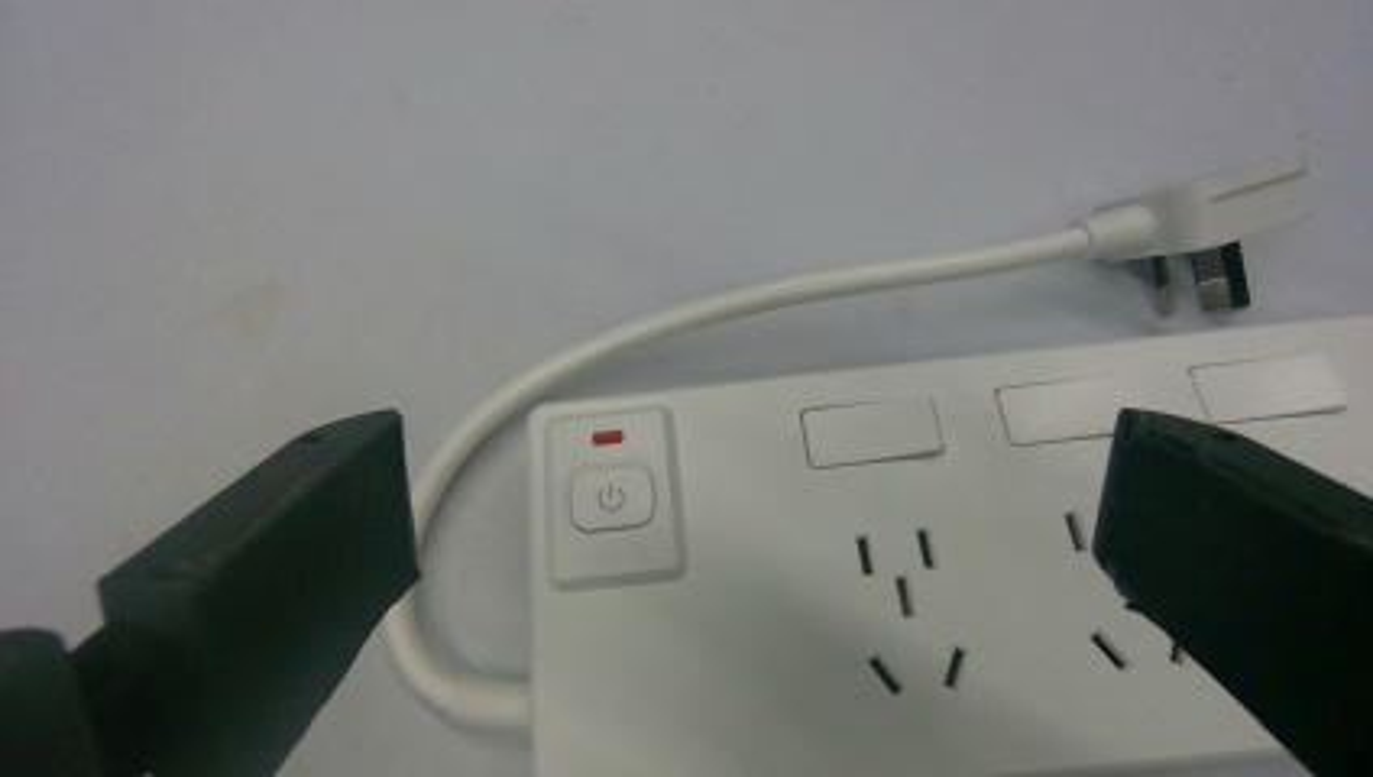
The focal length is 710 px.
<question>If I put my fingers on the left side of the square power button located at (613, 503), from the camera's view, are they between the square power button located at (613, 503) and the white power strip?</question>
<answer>No</answer>
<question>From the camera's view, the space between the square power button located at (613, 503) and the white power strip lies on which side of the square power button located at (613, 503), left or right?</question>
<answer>Right</answer>
